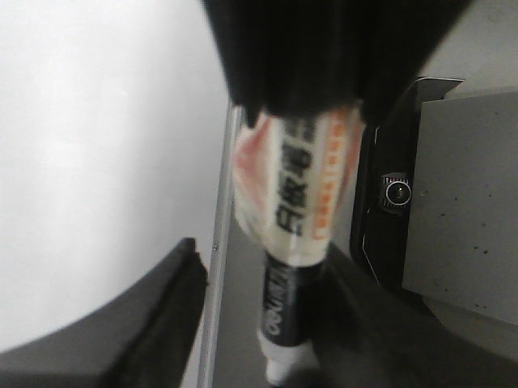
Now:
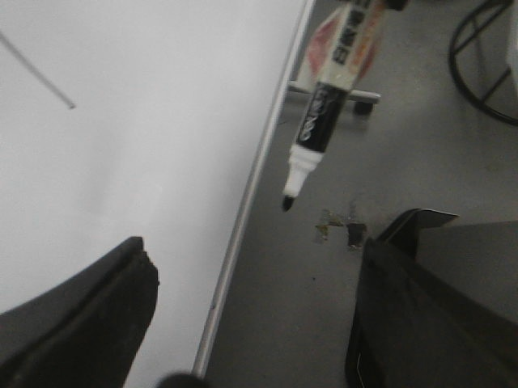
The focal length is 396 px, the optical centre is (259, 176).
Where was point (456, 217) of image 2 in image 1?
[459, 83]
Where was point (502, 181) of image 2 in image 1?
[505, 33]
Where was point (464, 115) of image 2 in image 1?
out of view
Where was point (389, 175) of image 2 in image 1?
hidden
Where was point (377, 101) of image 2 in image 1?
out of view
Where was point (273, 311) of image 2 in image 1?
hidden
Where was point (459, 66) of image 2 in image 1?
out of view
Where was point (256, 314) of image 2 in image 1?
hidden
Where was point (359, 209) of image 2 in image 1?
hidden
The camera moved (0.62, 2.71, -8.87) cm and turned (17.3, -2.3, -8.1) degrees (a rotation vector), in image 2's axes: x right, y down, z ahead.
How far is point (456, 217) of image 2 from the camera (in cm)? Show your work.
Match in image 1: (459, 83)
Lens distortion: small
Without the rotation = (459, 83) rotated by (-17.3, 2.3, 8.1) degrees = (479, 234)
Parallax in x = 479 - 456 = 23 px
Pixels from centre = 479 - 259 = 220 px
Depth = (focal length * move right - pixels from centre * move ahead) / parallax = (396 * 0.62 - 220 * (-8.87)) / 23 = (245.52 - (-1951.4)) / 23 = 2196.92 / 23 = 95.5 cm
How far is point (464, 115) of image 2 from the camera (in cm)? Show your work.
Match in image 1: out of view, so can't triangulate
Depth by eye ~ 115.8 cm
